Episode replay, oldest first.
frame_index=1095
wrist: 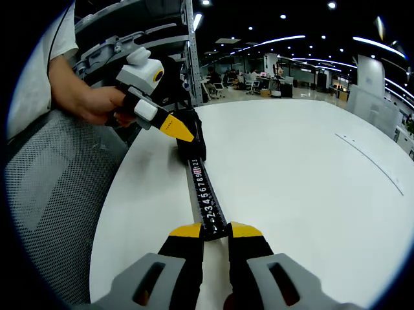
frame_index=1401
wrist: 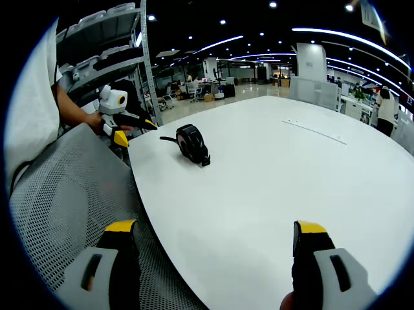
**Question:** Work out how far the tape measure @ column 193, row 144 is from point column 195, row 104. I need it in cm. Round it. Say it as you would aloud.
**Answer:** four hundred thirty-one centimetres

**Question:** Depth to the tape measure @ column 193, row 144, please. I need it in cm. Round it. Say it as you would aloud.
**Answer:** thirty-two centimetres

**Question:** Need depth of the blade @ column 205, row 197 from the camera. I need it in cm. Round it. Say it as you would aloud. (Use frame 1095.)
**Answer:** fourteen centimetres

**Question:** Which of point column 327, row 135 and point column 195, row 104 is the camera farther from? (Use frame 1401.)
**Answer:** point column 195, row 104

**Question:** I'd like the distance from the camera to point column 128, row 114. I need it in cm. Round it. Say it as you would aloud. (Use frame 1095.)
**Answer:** nineteen centimetres

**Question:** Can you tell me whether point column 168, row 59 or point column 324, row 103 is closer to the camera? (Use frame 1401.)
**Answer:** point column 324, row 103

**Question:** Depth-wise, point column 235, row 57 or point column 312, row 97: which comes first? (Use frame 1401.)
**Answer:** point column 312, row 97

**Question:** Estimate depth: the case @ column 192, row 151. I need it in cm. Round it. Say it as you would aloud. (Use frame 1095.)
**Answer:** twenty-two centimetres

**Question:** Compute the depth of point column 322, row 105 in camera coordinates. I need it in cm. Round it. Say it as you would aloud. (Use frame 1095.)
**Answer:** fifty-seven centimetres

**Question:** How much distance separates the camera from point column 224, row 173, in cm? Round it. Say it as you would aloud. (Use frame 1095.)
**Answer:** twenty-one centimetres

